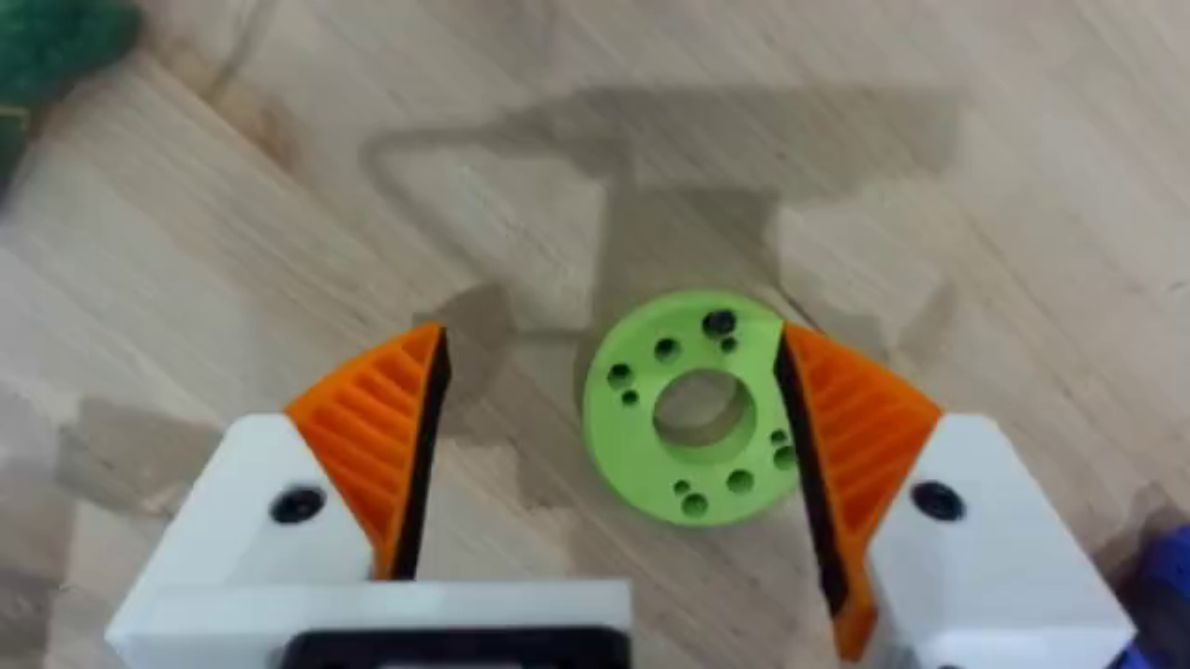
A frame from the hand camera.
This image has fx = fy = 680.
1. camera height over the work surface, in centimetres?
around 25.2 cm
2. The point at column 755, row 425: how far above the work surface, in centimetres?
around 2.0 cm
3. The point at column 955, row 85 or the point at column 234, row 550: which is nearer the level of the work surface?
the point at column 955, row 85
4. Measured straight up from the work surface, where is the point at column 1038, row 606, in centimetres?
around 19.1 cm
